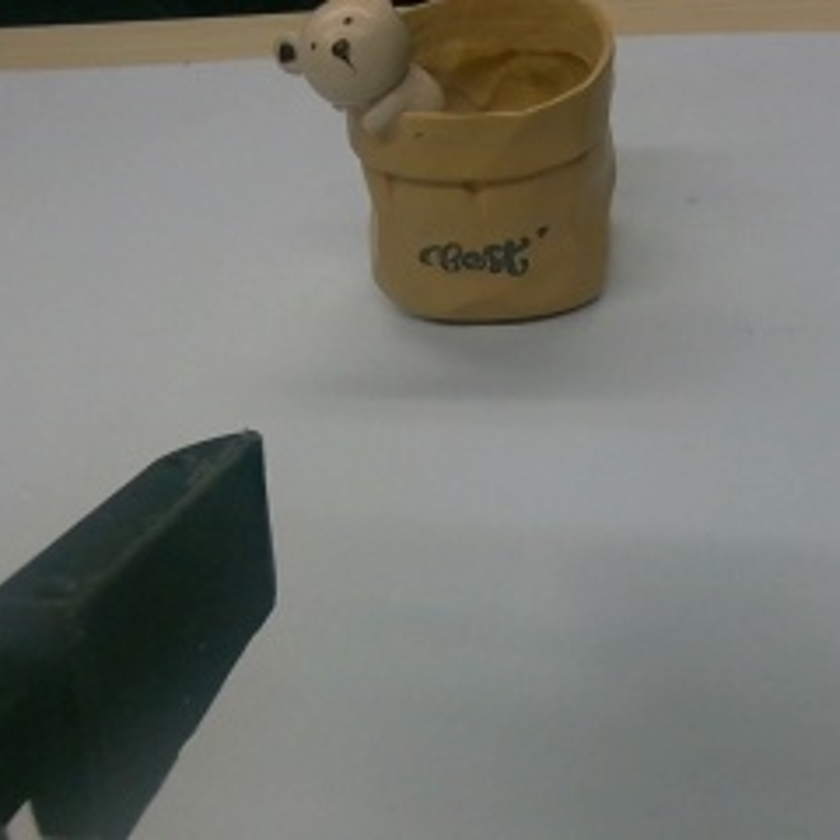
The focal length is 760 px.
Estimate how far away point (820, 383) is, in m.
0.220
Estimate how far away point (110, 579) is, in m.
0.064
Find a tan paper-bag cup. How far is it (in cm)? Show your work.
Pixel: (488, 173)
Endpoints: (362, 161), (614, 161)
Size in pixels = 614 - 362 = 252 px
Real size ≈ 7.0 cm
Distance from the camera = focal length * real size / size in pixels = 760 * 7.0 / 252 = 21.1 cm
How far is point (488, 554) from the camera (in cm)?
19.9
